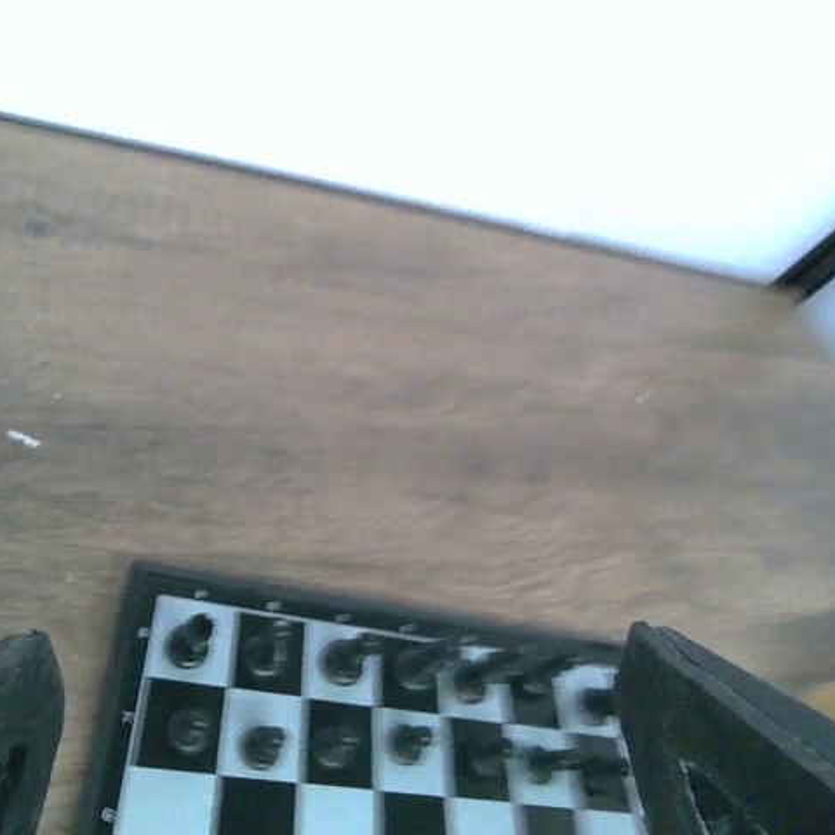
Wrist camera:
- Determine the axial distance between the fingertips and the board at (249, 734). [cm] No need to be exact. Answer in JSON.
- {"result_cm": 11}
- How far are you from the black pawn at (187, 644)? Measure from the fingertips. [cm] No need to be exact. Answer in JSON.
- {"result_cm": 19}
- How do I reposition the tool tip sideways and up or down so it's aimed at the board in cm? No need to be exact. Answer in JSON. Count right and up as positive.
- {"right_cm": -3, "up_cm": -14}
